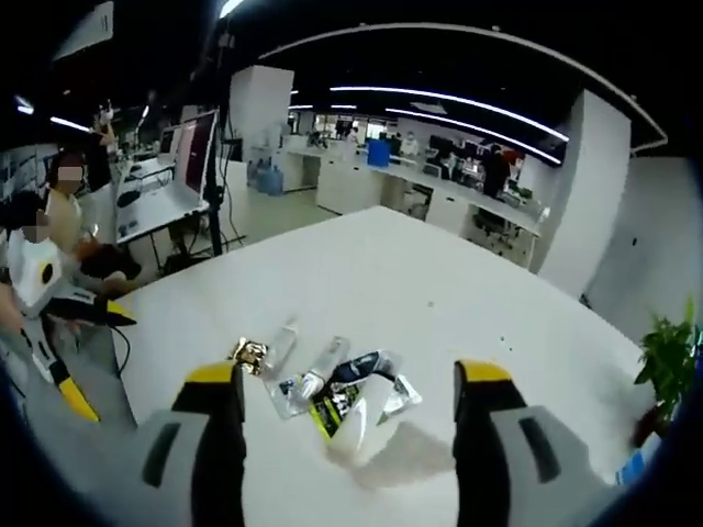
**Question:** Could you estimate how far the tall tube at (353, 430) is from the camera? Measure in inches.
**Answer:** ~9 in

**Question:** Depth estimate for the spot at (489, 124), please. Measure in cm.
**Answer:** ~368 cm

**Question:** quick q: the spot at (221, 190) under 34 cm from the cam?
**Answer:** No

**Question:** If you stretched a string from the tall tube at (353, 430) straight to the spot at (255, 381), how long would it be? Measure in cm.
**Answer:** ~16 cm

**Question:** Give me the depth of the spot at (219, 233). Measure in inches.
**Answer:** ~28 in

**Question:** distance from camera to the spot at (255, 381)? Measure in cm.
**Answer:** ~29 cm

